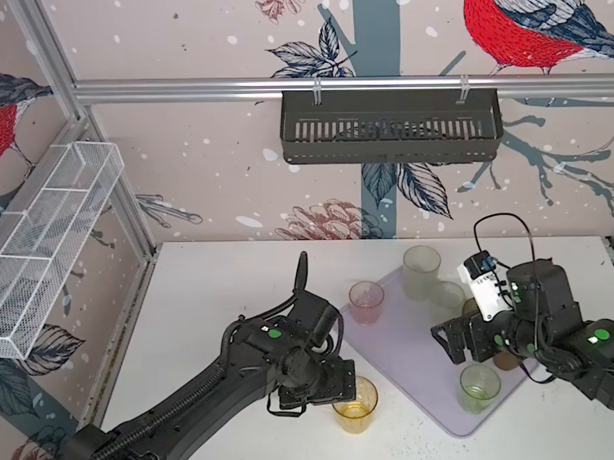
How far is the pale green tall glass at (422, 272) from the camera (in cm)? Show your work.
Opposite edges: (422, 244), (422, 301)
Real span ≈ 12.8 cm
Span in pixels = 301 - 244 = 57 px
Focal length ≈ 500 px
Distance = focal length · real span / span in pixels = 500 · 12.8 / 57 = 112.3 cm
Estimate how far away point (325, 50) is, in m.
0.922
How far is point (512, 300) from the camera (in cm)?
61.9
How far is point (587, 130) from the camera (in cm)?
104.1
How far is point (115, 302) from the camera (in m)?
1.146
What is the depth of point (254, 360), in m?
0.569
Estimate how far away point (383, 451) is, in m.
0.898
